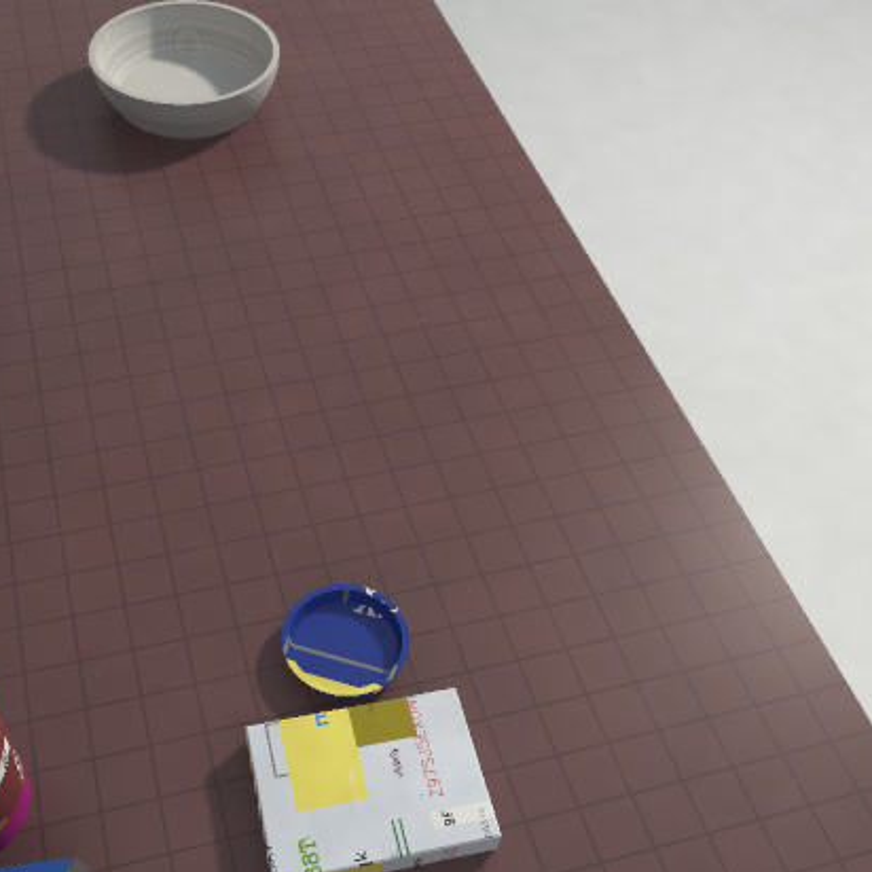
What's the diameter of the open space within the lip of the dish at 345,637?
5cm

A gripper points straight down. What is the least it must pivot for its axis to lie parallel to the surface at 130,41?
21°

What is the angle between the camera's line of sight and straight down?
41°

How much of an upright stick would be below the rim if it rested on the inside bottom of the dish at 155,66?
3cm

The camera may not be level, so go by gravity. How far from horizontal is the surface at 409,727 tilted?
0°

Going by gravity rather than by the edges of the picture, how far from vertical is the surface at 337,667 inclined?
90°

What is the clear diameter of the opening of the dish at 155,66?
11cm

